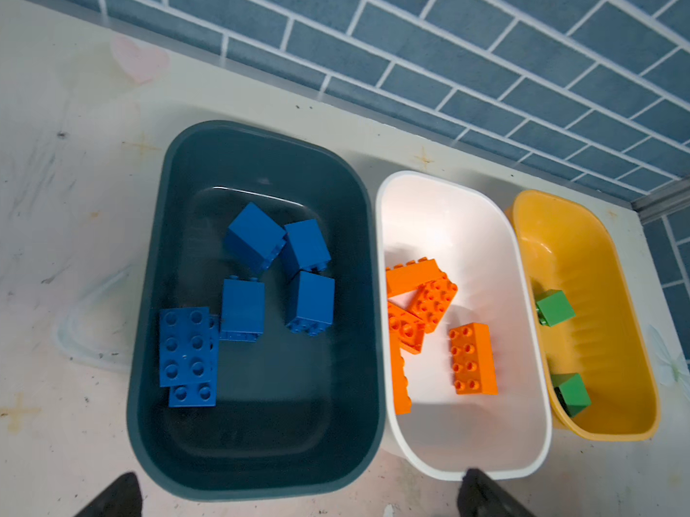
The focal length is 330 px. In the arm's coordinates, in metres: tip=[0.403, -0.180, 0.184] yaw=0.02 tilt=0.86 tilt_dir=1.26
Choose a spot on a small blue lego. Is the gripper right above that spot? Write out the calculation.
Small blue lego: pixel (309, 317)
Where the gripper would land: (214, 444)
Gap right in the picture ≈ 0.063 m
Gap up in the picture ≈ 0.088 m
Picture right, in the arm's axes = (cos(yaw), sin(yaw)) = (cos(0.02), sin(0.02)) = (1.000, 0.020)
Picture up, in the arm's axes = (-sin(yaw), cos(yaw)) = (-0.020, 1.000)
Move = gap right × picture right + gap up × picture up = 0.063 × (1.000, 0.020) + 0.088 × (-0.020, 1.000) = (0.061, 0.089) m
Target = tip + move = (0.403, -0.180) + (0.061, 0.089) = (0.464, -0.091) m
Length of the move = √(0.061² + 0.089²) = 0.108 m
Lined up (within 0.02 m)? 0.108 ≥ 0.02, so no
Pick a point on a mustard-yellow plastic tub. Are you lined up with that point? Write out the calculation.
Mustard-yellow plastic tub: pixel (596, 347)
Where the gripper would land: (214, 444)
Gap right in the picture ≈ 0.411 m
Gap up in the picture ≈ 0.086 m
Picture right, in the arm's axes = (cos(yaw), sin(yaw)) = (cos(0.02), sin(0.02)) = (1.000, 0.020)
Picture up, in the arm's axes = (-sin(yaw), cos(yaw)) = (-0.020, 1.000)
Move = gap right × picture right + gap up × picture up = 0.411 × (1.000, 0.020) + 0.086 × (-0.020, 1.000) = (0.409, 0.094) m
Target = tip + move = (0.403, -0.180) + (0.409, 0.094) = (0.812, -0.086) m
Length of the move = √(0.409² + 0.094²) = 0.420 m
Lined up (within 0.02 m)? 0.420 ≥ 0.02, so no
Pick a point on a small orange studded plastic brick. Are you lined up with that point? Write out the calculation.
Small orange studded plastic brick: pixel (470, 339)
Where the gripper would land: (214, 444)
Gap right in the picture ≈ 0.236 m
Gap up in the picture ≈ 0.083 m
Picture right, in the arm's axes = (cos(yaw), sin(yaw)) = (cos(0.02), sin(0.02)) = (1.000, 0.020)
Picture up, in the arm's axes = (-sin(yaw), cos(yaw)) = (-0.020, 1.000)
Move = gap right × picture right + gap up × picture up = 0.236 × (1.000, 0.020) + 0.083 × (-0.020, 1.000) = (0.234, 0.088) m
Target = tip + move = (0.403, -0.180) + (0.234, 0.088) = (0.637, -0.092) m
Length of the move = √(0.234² + 0.088²) = 0.250 m
Lined up (within 0.02 m)? 0.250 ≥ 0.02, so no
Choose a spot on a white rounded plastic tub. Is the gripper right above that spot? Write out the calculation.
White rounded plastic tub: pixel (441, 222)
Where the gripper would land: (214, 444)
Gap right in the picture ≈ 0.223 m
Gap up in the picture ≈ 0.204 m
Picture right, in the arm's axes = (cos(yaw), sin(yaw)) = (cos(0.02), sin(0.02)) = (1.000, 0.020)
Picture up, in the arm's axes = (-sin(yaw), cos(yaw)) = (-0.020, 1.000)
Move = gap right × picture right + gap up × picture up = 0.223 × (1.000, 0.020) + 0.204 × (-0.020, 1.000) = (0.219, 0.208) m
Target = tip + move = (0.403, -0.180) + (0.219, 0.208) = (0.622, 0.028) m
Length of the move = √(0.219² + 0.208²) = 0.302 m
Lined up (within 0.02 m)? 0.302 ≥ 0.02, so no
